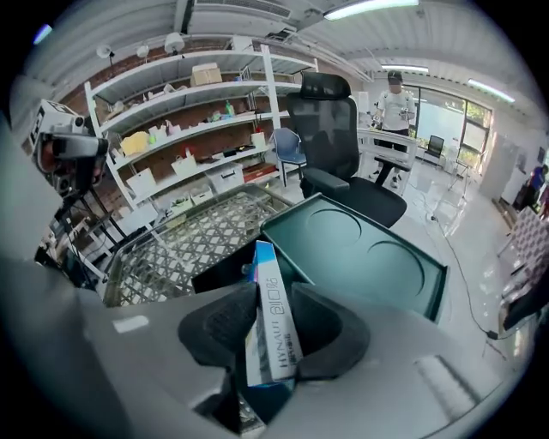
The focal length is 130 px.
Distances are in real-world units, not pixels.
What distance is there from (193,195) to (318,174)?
5.097 ft

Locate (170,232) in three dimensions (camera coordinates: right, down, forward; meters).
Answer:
(-0.346, 0.041, 0.357)

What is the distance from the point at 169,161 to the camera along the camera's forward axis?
1382 millimetres

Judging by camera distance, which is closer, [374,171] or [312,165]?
[312,165]

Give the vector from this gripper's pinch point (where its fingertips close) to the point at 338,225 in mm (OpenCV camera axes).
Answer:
(103, -46, 77)

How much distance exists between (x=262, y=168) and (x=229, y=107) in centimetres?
95.0

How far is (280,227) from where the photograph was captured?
0.19 meters

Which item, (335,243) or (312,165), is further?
(312,165)

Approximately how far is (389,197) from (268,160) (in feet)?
6.93

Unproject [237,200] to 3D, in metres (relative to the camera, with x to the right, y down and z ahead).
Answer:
(-0.134, -0.072, 0.444)

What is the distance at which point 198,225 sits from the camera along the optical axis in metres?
0.37

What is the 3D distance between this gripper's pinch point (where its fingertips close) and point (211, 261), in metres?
0.21

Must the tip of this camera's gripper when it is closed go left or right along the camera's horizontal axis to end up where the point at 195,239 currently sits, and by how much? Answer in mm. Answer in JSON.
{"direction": "left", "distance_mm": 214}

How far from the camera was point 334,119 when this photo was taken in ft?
2.00

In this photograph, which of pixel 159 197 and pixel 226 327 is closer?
pixel 226 327

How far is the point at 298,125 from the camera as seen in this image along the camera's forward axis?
23.21 inches

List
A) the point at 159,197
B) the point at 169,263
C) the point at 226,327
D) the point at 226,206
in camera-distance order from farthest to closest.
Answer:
the point at 159,197 → the point at 226,206 → the point at 169,263 → the point at 226,327

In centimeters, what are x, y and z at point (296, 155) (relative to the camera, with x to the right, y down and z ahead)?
(29.5, -89.4, 165.3)

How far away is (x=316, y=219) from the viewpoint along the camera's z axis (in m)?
0.20

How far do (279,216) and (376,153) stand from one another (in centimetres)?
168.1

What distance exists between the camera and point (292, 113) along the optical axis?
562mm

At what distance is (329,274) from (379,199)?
746mm

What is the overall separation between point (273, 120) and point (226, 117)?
606mm

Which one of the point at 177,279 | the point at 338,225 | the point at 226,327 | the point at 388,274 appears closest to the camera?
the point at 226,327

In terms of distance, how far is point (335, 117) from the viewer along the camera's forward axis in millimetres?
604

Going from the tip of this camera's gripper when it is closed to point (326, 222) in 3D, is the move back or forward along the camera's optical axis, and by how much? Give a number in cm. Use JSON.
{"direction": "forward", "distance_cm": 8.5}

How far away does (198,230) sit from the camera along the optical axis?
13.75 inches
